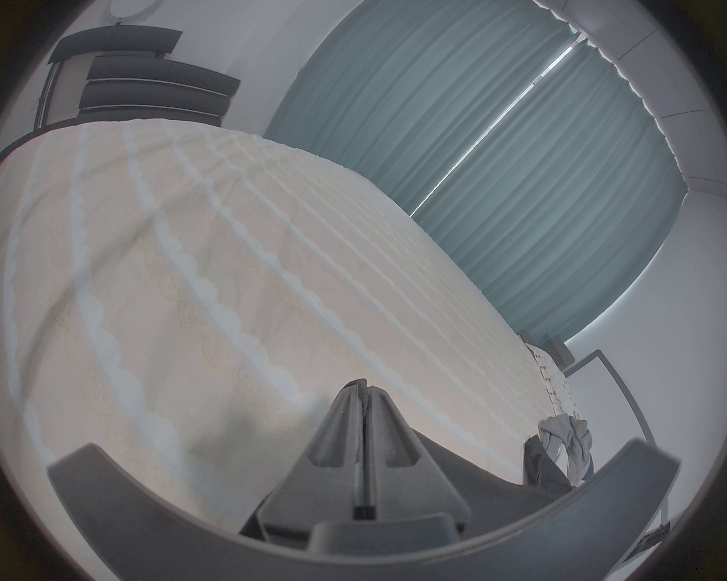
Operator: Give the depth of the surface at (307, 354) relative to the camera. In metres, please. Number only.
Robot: 0.147
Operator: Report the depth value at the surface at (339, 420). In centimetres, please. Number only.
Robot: 6.7
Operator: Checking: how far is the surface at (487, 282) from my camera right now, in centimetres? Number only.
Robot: 134.3
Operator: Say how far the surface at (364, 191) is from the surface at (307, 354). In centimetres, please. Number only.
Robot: 71.8
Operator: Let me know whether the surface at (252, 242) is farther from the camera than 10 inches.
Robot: No.
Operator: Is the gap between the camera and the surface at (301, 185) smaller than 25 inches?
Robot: Yes.
